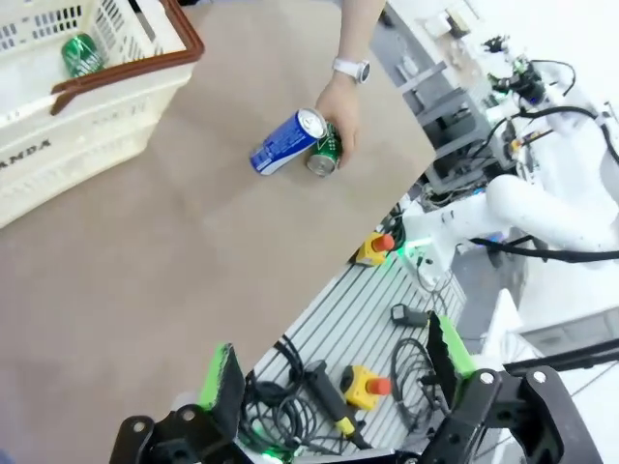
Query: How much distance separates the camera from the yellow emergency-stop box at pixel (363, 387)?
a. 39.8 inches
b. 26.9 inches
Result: b. 26.9 inches
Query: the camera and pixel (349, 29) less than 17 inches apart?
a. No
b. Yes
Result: a. No
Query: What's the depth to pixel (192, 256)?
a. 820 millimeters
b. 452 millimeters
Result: b. 452 millimeters
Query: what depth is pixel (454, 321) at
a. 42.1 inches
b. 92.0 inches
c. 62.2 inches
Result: a. 42.1 inches
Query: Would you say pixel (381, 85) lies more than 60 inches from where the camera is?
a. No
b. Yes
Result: a. No
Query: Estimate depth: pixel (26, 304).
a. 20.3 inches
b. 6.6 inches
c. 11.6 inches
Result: c. 11.6 inches
